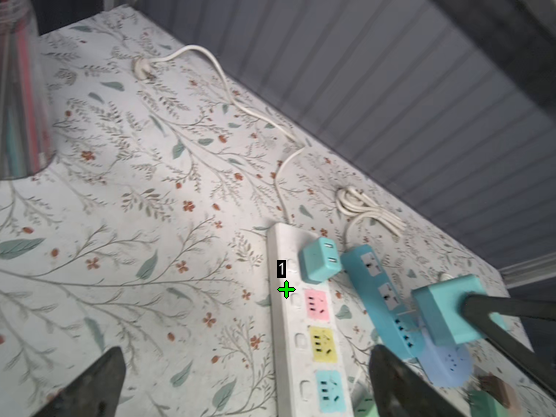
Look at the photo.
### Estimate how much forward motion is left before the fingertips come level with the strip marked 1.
0.165 m

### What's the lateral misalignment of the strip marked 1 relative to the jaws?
0.051 m right

